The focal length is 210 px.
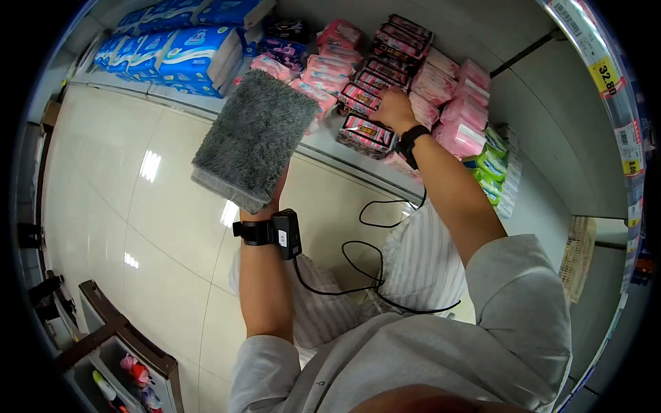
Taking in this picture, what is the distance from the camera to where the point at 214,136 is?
236mm

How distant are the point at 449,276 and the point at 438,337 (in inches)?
7.61

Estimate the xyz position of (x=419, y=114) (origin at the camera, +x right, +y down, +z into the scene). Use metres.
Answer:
(0.218, -0.249, 0.507)

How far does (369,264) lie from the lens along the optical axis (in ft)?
2.507

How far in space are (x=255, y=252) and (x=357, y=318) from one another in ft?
1.062

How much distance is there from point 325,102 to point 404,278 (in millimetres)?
464

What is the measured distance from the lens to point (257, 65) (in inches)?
19.31

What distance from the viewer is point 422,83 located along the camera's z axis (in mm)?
432

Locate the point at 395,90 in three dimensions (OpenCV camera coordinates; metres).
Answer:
(0.125, -0.257, 0.406)

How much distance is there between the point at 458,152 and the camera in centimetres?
44.5

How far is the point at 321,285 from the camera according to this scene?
0.414 meters

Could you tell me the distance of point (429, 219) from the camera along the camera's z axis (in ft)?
1.270

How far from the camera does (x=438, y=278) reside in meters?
0.376

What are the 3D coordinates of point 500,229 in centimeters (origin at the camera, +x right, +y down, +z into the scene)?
(24.0, 3.5, 24.6)

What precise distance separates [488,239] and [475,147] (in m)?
0.271

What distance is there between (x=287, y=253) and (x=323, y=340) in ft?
0.837

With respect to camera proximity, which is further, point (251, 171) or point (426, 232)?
point (426, 232)

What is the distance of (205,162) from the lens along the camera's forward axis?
0.762ft

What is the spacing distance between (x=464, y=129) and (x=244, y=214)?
18.92 inches

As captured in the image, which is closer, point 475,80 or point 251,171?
point 251,171
